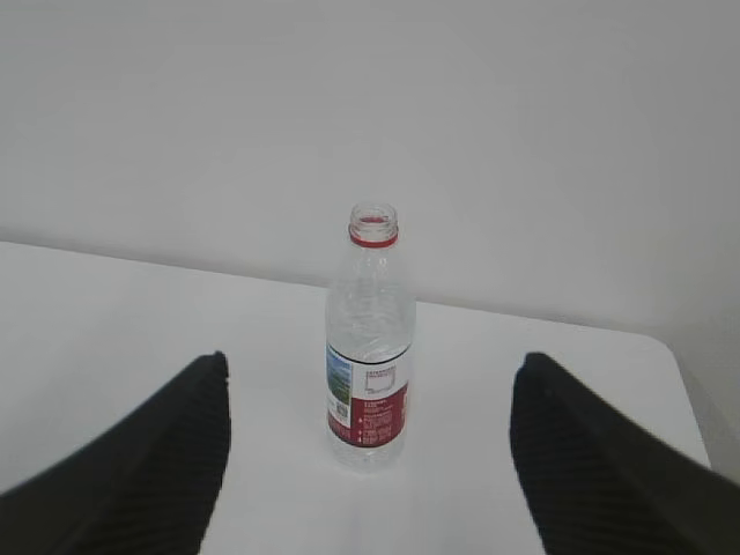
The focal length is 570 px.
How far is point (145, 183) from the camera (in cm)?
63.5
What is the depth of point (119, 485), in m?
0.07
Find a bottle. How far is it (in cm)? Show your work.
Location: (370, 340)
Edges: (326, 326), (414, 326)
Apparent size = 414 − 326 = 88 px
Real size ≈ 6.1 cm
Distance from the camera = focal length × real size / apparent size = 570 × 6.1 / 88 = 39.5 cm
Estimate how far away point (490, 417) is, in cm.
50.6
